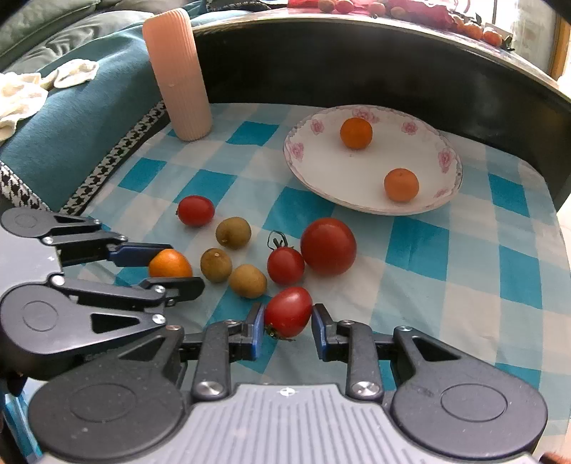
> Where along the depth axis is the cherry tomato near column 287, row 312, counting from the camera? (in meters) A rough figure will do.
~0.13 m.
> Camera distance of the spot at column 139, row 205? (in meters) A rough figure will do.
~0.27 m.
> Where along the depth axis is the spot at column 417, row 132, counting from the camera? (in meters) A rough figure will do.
~0.26 m.
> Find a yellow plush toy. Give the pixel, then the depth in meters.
Yellow plush toy not found.
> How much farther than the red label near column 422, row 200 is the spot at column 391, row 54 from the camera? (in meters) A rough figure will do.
Not found.
